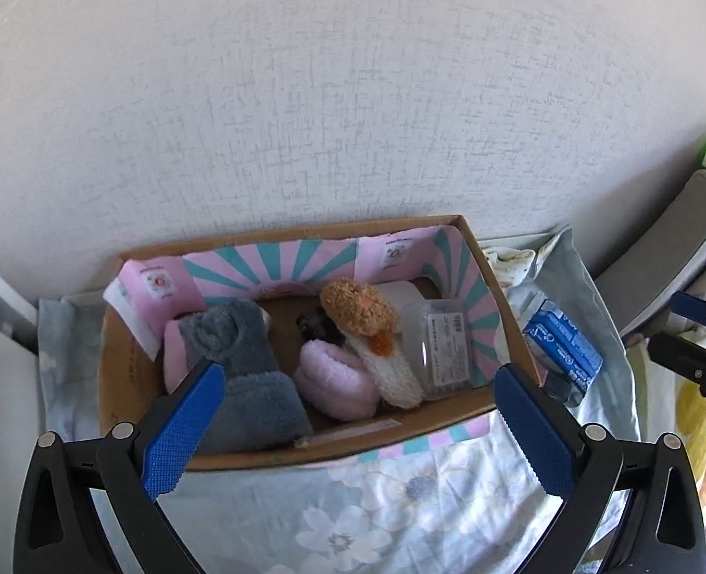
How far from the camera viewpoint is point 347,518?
0.241 metres

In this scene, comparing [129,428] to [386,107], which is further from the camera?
[386,107]

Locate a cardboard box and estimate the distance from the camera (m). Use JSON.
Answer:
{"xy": [152, 371], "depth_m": 0.258}

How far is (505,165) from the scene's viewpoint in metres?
0.238

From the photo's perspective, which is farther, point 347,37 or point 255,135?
point 255,135

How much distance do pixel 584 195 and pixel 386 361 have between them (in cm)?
29.0

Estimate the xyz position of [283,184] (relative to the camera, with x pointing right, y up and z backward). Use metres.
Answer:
(-0.050, 0.072, -0.217)

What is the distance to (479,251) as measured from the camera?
268mm

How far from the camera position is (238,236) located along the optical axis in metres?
0.244

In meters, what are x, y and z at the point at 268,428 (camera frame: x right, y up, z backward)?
(-0.058, -0.097, -0.199)

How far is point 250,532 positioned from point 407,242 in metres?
0.308

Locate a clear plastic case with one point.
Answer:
[439,345]

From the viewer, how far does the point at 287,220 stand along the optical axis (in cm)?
24.9

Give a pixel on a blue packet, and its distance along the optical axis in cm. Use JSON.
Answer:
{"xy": [564, 350], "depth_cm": 30.5}

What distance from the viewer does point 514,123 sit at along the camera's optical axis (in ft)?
0.654

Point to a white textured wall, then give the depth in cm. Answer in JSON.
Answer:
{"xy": [361, 110], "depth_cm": 17.4}

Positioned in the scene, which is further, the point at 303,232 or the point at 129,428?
the point at 303,232

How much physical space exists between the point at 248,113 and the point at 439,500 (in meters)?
0.349

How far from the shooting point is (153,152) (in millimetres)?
172

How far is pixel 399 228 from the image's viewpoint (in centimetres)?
26.9

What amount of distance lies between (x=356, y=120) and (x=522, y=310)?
298 millimetres

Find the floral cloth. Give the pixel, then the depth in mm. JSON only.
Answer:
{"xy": [361, 516], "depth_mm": 243}
